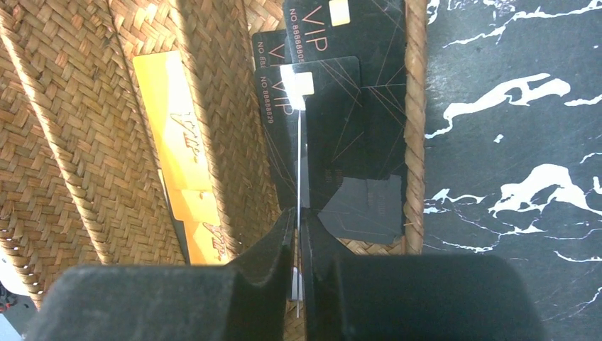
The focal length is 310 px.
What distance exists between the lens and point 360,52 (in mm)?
145

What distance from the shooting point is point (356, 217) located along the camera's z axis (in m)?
0.18

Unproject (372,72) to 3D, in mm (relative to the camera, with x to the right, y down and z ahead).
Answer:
(34, -48, 147)

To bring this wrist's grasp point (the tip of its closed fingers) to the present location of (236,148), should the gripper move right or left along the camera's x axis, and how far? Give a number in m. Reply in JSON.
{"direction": "left", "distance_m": 0.024}

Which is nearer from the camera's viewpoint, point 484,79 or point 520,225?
point 484,79

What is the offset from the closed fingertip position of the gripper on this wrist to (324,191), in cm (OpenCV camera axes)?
(2.1, -0.7, 3.0)

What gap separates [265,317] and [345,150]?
4.81 inches

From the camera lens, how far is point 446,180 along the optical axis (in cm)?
16.8

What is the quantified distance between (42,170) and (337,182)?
0.697ft

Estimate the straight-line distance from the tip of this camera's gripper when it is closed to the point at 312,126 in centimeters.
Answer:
4.7

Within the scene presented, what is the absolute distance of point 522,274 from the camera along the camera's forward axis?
0.586 ft

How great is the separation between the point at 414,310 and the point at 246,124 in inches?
5.53

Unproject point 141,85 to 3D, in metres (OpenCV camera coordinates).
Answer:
(-0.097, -0.053, 0.186)

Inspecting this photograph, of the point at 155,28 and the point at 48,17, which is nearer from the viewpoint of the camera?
the point at 48,17

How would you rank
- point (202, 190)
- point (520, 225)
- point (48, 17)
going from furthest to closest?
point (202, 190), point (520, 225), point (48, 17)

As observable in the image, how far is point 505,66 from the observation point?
5.52 inches

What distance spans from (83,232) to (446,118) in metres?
0.28

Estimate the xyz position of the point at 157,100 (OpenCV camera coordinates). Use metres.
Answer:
(-0.088, -0.045, 0.187)

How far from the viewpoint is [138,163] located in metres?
0.20

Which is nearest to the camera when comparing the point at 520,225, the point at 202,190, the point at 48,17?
the point at 48,17

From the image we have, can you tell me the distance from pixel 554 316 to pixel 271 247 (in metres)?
0.20

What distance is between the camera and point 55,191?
0.749ft

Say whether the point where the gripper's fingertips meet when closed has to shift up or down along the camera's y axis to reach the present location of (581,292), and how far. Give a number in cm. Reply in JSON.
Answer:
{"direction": "down", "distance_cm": 5.0}

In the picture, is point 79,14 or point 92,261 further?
point 92,261

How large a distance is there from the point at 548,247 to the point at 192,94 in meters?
0.20

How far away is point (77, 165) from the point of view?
15.8 centimetres

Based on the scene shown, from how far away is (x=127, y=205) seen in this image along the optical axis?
190mm
